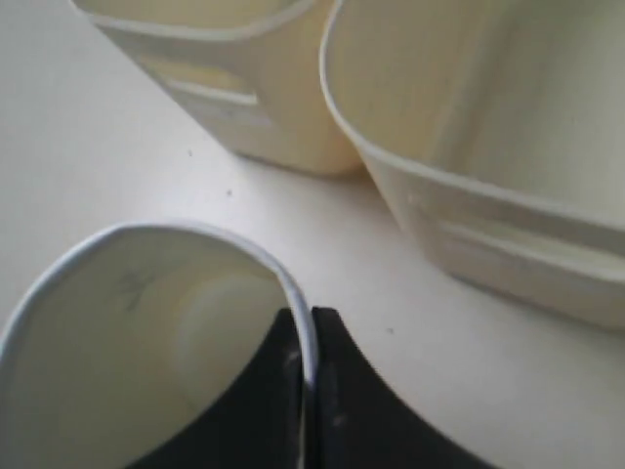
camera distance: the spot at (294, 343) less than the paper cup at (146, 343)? yep
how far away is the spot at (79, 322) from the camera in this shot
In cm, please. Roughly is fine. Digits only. 14
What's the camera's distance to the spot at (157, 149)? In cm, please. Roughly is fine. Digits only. 41
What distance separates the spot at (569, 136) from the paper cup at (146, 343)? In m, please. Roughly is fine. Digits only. 0.26
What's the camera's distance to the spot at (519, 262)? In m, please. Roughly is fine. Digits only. 0.20
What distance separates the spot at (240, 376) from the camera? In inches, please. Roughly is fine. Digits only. 3
